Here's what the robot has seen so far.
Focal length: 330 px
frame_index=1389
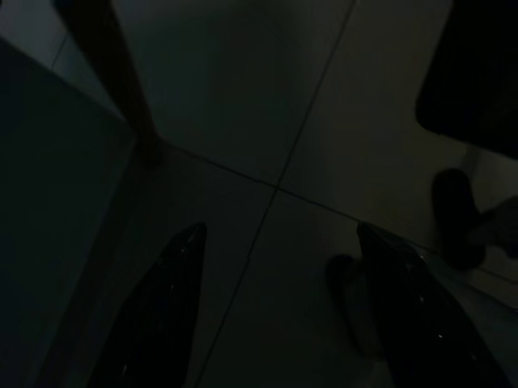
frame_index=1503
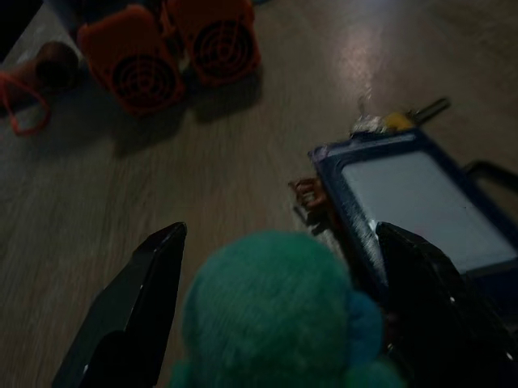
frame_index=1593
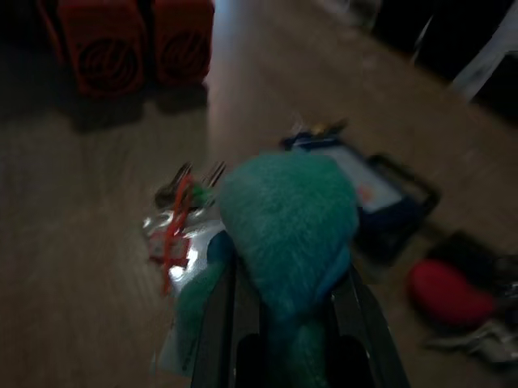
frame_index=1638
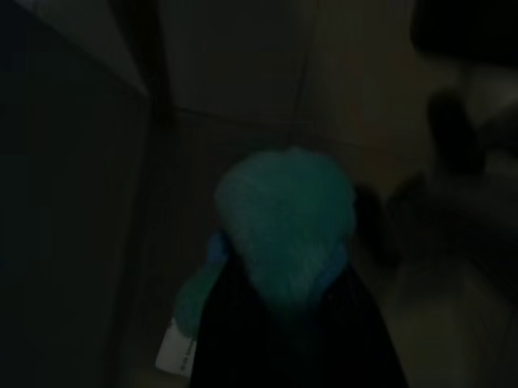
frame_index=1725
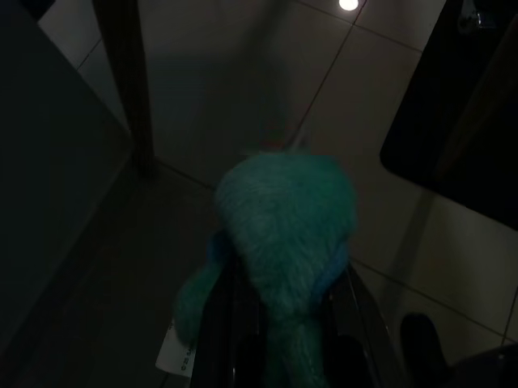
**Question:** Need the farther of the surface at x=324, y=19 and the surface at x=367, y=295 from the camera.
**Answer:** Looks like the surface at x=324, y=19.

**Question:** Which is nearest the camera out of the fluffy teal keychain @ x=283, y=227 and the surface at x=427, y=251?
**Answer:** Closer: the fluffy teal keychain @ x=283, y=227

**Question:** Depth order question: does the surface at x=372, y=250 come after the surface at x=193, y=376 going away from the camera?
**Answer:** Yes.

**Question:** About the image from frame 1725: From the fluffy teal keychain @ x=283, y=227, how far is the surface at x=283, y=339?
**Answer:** It comes to 2.6 cm.

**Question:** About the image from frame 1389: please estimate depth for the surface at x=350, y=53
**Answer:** About 66.2 cm from the camera.

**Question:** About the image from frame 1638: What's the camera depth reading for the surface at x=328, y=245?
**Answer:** Somewhere near 7.7 cm.

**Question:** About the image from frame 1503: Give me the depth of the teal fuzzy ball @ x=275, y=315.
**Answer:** I'd say 9.8 cm.

